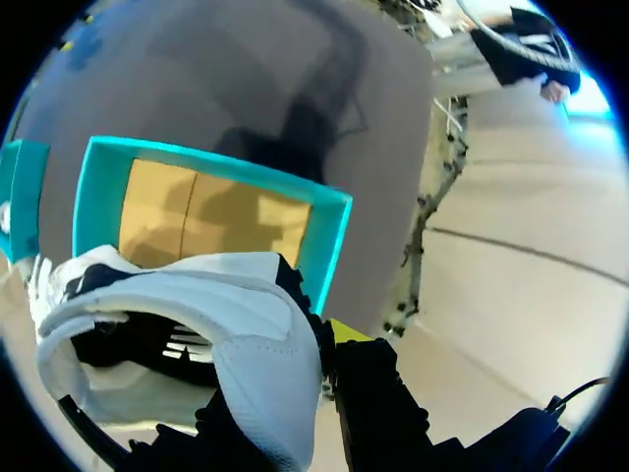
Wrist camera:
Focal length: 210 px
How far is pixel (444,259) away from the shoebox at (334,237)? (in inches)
Around 47.4 inches.
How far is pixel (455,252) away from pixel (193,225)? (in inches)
Around 50.5 inches.
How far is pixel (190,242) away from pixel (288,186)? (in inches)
Around 8.0 inches.
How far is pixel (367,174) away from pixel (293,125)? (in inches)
Around 6.8 inches.
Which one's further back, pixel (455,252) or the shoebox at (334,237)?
Pixel (455,252).
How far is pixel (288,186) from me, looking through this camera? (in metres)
Around 0.256 metres.
